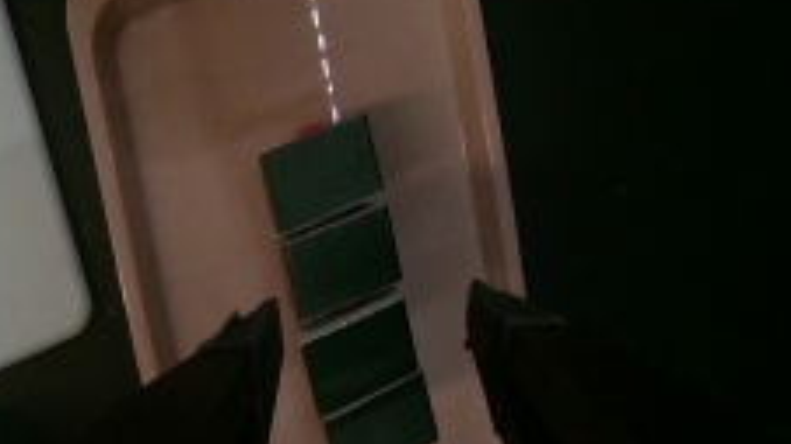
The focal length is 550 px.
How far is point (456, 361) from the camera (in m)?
0.24
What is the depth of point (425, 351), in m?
0.23
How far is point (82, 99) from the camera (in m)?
0.20
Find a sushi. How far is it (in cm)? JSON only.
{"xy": [344, 263], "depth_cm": 19.3}
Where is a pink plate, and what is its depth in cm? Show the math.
Location: (180, 19)
Edges: (128, 312), (516, 234)
Apparent size = √((516 - 128)² + (312 - 234)²) = 396 px
Real size ≈ 15.6 cm
Distance = focal length × real size / apparent size = 550 × 15.6 / 396 = 21.7 cm
